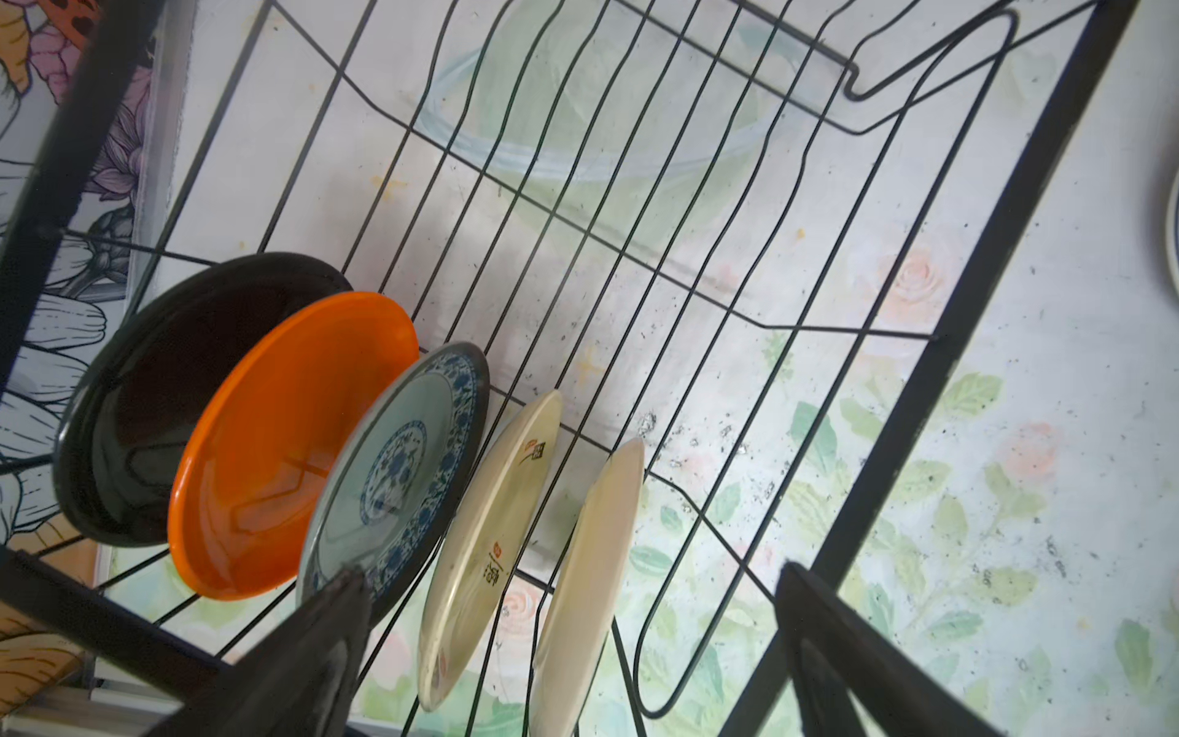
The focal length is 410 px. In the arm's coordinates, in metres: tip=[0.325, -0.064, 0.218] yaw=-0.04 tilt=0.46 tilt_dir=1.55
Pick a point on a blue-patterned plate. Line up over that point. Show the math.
Blue-patterned plate: pixel (399, 477)
Spot straight below the gripper: (571, 431)
Offset right in the image: about -0.088 m
Offset up in the image: about -0.007 m
Image right, in the arm's axes = (cos(yaw), sin(yaw)) = (cos(-0.04), sin(-0.04)) = (0.999, -0.040)
Image up, in the arm's axes = (-sin(yaw), cos(yaw)) = (0.040, 0.999)
Move = offset right * image right + offset up * image up = -0.088 * (0.999, -0.040) + (-0.007) * (0.040, 0.999) = (-0.088, -0.003) m
Goal = tip + move = (0.325, -0.064) + (-0.088, -0.003) = (0.237, -0.067) m
Distance to move = sqrt((-0.088)^2 + (-0.003)^2) = 0.088 m
Lined up before the move (within 0.02 m)? 0.088 >= 0.02, so no
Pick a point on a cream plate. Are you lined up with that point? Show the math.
Cream plate: pixel (505, 471)
Spot straight below the gripper: (571, 431)
Offset right in the image: about -0.028 m
Offset up in the image: about 0.006 m, ignoring height (the point only appears below the landing spot because of the viewpoint)
Image right, in the arm's axes = (cos(yaw), sin(yaw)) = (cos(-0.04), sin(-0.04)) = (0.999, -0.040)
Image up, in the arm's axes = (-sin(yaw), cos(yaw)) = (0.040, 0.999)
Move = offset right * image right + offset up * image up = -0.028 * (0.999, -0.040) + 0.006 * (0.040, 0.999) = (-0.028, 0.007) m
Goal = tip + move = (0.325, -0.064) + (-0.028, 0.007) = (0.297, -0.057) m
Distance to move = sqrt((-0.028)^2 + 0.007^2) = 0.029 m
Lined up (within 0.02 m)? 0.029 >= 0.02, so no
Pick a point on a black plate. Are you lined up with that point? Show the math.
Black plate: pixel (149, 385)
Spot straight below the gripper: (571, 431)
Offset right in the image: about -0.173 m
Offset up in the image: about 0.039 m
Image right, in the arm's axes = (cos(yaw), sin(yaw)) = (cos(-0.04), sin(-0.04)) = (0.999, -0.040)
Image up, in the arm's axes = (-sin(yaw), cos(yaw)) = (0.040, 0.999)
Move = offset right * image right + offset up * image up = -0.173 * (0.999, -0.040) + 0.039 * (0.040, 0.999) = (-0.171, 0.046) m
Goal = tip + move = (0.325, -0.064) + (-0.171, 0.046) = (0.154, -0.018) m
Distance to move = sqrt((-0.171)^2 + 0.046^2) = 0.177 m
Lined up (within 0.02 m)? 0.177 >= 0.02, so no
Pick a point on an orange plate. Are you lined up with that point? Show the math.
Orange plate: pixel (280, 418)
Spot straight below the gripper: (571, 431)
Offset right in the image: about -0.134 m
Offset up in the image: about 0.024 m
Image right, in the arm's axes = (cos(yaw), sin(yaw)) = (cos(-0.04), sin(-0.04)) = (0.999, -0.040)
Image up, in the arm's axes = (-sin(yaw), cos(yaw)) = (0.040, 0.999)
Move = offset right * image right + offset up * image up = -0.134 * (0.999, -0.040) + 0.024 * (0.040, 0.999) = (-0.133, 0.029) m
Goal = tip + move = (0.325, -0.064) + (-0.133, 0.029) = (0.192, -0.035) m
Distance to move = sqrt((-0.133)^2 + 0.029^2) = 0.136 m
Lined up (within 0.02 m)? 0.136 >= 0.02, so no
